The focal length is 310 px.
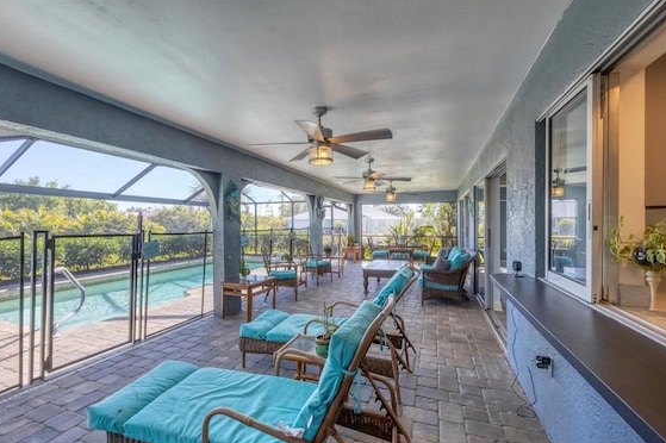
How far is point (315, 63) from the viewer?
264 cm

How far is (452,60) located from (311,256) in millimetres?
6569

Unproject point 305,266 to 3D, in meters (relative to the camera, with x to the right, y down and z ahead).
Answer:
(-0.69, 1.10, 7.59)

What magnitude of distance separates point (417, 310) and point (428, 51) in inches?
168

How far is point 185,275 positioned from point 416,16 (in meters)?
9.60

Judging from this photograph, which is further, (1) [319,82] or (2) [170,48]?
(1) [319,82]

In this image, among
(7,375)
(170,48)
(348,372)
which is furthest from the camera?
(7,375)

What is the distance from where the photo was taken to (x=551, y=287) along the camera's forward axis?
8.16ft

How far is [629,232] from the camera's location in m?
1.86

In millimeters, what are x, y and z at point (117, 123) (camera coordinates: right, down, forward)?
(-2400, -1086, 3382)

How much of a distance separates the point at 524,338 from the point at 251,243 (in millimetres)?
10089

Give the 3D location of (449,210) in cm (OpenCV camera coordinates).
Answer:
(463, -43, 1287)

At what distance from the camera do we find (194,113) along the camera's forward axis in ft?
12.3

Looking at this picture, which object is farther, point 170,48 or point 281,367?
point 281,367

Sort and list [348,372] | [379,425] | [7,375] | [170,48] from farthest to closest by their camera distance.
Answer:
[7,375]
[170,48]
[379,425]
[348,372]

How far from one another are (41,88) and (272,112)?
216 cm

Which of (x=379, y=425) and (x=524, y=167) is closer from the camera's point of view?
(x=379, y=425)

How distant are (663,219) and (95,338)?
5999 millimetres

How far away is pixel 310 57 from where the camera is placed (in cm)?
255

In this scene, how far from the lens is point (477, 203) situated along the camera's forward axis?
22.4 feet

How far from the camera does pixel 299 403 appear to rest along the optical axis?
72.9 inches

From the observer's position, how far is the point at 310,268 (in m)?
7.73

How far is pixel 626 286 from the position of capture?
1834 millimetres
